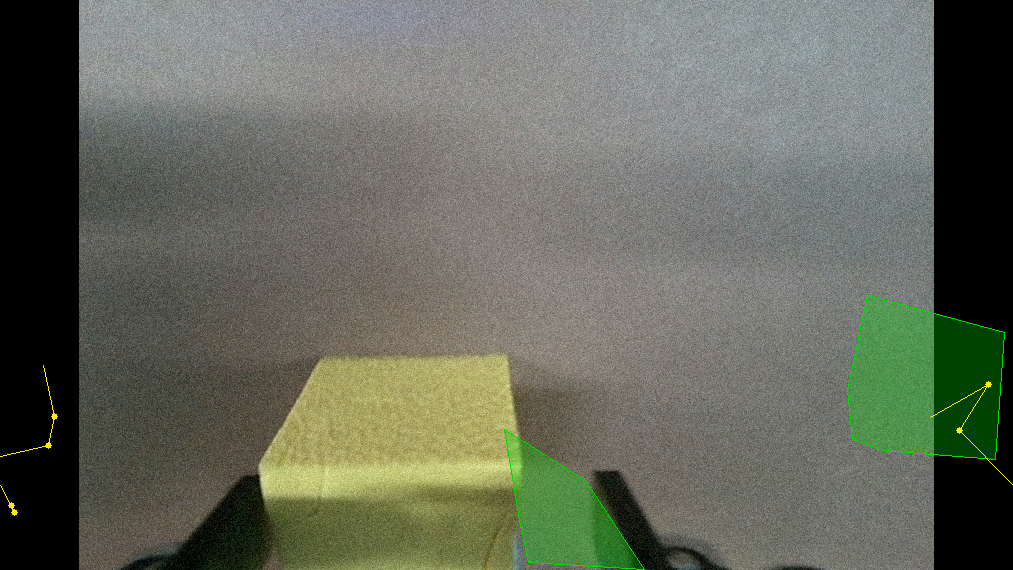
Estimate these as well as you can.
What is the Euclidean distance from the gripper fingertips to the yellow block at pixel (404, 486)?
approx. 1.7 in
